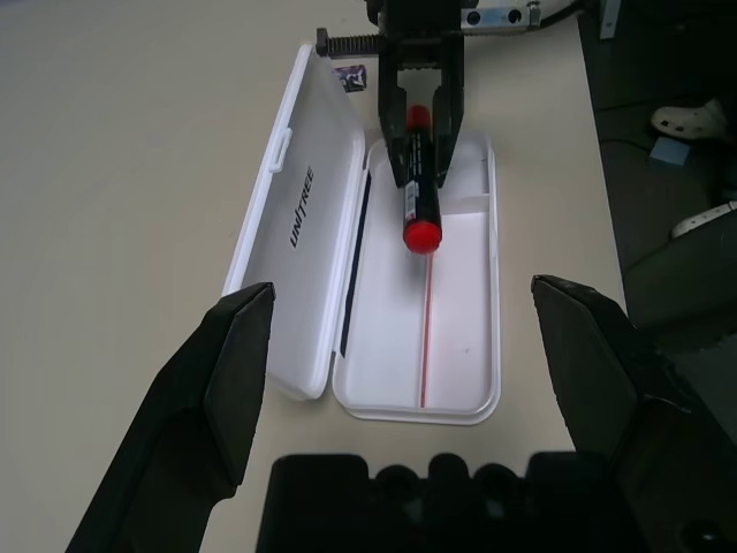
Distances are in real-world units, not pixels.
Query: Can you measure the point at x=382, y=267 to the point at x=422, y=196?
Result: 61 mm
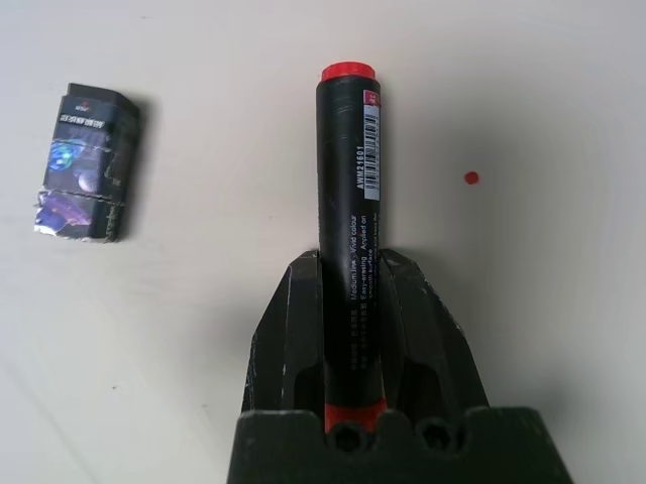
Query: Can you measure the point at x=186, y=397 to the red marker near x=347, y=170?
Result: 81 mm
